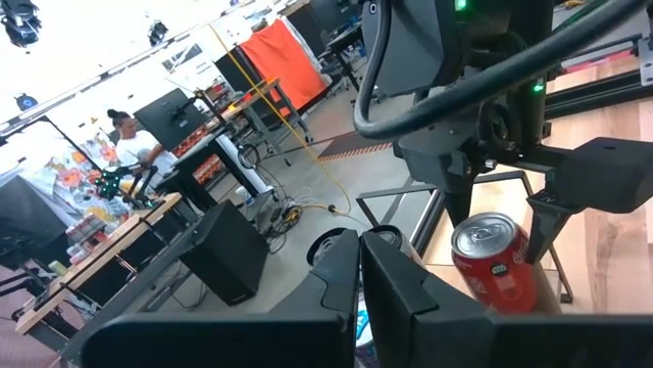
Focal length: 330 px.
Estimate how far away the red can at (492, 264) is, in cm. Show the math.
Actual size ≈ 5.1 cm
Endpoints: (459, 271), (524, 259)
Apparent size = √((524 − 459)² + (271 − 259)²) = 66 px
Depth = focal length × actual size / apparent size = 330 × 5.1 / 66 = 25.5 cm
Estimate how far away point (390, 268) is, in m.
0.077
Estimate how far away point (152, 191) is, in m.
2.931
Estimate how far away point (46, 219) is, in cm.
314.2
